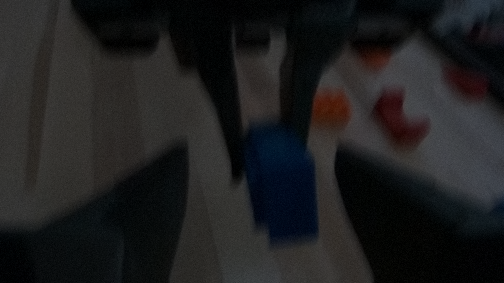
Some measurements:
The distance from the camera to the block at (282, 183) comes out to 0.12 metres.
